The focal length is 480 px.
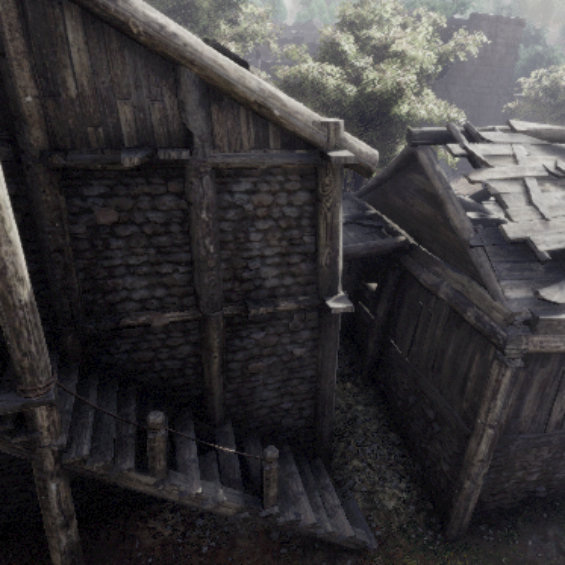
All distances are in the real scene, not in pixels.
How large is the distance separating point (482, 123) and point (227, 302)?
1153 inches

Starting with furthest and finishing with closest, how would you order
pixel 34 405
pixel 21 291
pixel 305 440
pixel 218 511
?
1. pixel 305 440
2. pixel 218 511
3. pixel 34 405
4. pixel 21 291

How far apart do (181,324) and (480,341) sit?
6.17 meters

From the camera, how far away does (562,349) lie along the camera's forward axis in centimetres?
938

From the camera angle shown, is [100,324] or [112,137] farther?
[100,324]

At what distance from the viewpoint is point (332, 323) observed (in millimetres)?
10238

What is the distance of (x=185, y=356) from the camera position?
983cm

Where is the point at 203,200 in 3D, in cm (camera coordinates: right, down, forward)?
(-132, -141, 859)

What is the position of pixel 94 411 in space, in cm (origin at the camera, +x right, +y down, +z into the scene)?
(-307, 214, 836)

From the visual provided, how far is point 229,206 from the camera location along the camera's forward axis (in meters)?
8.91

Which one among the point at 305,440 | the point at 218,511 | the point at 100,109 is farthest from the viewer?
the point at 305,440

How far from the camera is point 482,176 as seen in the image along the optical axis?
408 inches

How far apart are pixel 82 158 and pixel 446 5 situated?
3647 centimetres

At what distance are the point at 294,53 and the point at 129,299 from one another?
13137 mm

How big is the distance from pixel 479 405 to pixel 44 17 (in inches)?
398

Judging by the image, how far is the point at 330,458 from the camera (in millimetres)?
12196

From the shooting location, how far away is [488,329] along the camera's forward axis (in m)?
9.55

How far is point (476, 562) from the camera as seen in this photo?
10.2m

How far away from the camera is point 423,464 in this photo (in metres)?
11.8

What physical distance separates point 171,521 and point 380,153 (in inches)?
558

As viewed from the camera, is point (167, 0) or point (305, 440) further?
point (167, 0)

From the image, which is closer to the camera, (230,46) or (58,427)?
(58,427)

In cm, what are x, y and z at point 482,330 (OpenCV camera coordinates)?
(419, 101, 973)
